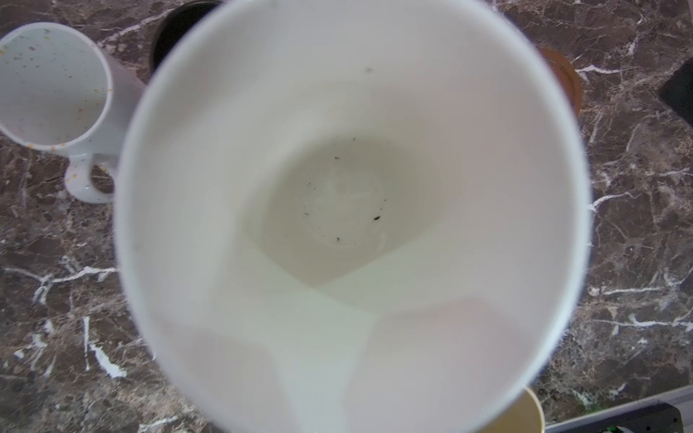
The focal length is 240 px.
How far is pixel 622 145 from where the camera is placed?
0.324 metres

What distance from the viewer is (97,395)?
27.1 centimetres

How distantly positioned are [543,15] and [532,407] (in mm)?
432

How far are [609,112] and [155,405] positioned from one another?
662 millimetres

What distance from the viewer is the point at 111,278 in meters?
0.275

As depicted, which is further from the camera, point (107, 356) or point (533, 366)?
point (107, 356)

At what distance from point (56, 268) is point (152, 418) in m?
0.192

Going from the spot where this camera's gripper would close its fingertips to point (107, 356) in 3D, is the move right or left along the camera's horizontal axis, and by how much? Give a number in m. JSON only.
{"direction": "left", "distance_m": 0.258}

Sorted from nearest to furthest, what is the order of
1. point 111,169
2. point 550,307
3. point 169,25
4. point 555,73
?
point 550,307 < point 169,25 < point 111,169 < point 555,73

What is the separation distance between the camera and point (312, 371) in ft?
0.204

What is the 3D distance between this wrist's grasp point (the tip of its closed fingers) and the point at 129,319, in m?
0.303

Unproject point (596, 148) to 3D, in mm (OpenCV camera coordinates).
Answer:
(343, -84, 321)

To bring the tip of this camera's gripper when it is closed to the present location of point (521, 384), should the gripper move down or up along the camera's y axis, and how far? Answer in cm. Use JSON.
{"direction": "up", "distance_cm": 2.2}

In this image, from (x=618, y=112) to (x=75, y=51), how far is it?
0.606 meters

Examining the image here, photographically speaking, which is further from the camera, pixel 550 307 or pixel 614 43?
pixel 614 43

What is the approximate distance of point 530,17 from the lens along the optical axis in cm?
31.9

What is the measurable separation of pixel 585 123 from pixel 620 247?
0.160m

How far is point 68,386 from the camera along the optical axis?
26.9cm

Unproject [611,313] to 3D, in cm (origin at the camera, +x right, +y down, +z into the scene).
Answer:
(36.0, 11.9, 31.7)

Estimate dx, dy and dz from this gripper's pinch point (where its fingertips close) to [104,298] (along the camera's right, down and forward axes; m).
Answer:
(-0.263, 0.037, 0.180)

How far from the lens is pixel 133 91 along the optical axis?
20.5 centimetres

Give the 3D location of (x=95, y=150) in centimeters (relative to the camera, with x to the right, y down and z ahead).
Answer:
(-19.6, -5.0, 19.6)

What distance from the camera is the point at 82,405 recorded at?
0.270 metres

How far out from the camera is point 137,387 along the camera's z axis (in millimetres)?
274

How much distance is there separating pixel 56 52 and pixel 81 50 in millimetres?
22

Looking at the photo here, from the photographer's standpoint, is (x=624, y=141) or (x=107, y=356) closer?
(x=107, y=356)

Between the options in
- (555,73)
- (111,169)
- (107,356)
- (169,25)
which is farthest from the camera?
(555,73)
